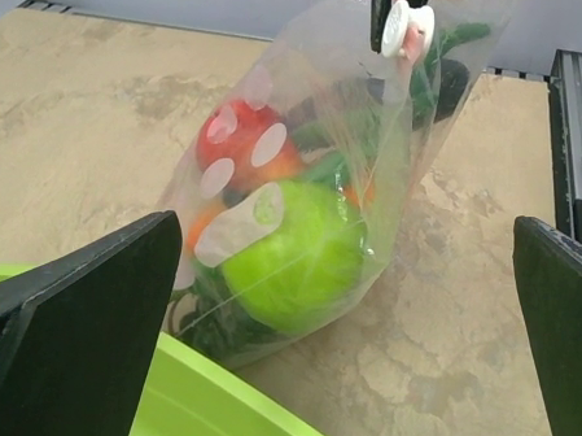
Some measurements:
To line up with the bag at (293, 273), the gripper must shift left.
To be level with the bag, the gripper must still advance 4.7 cm.
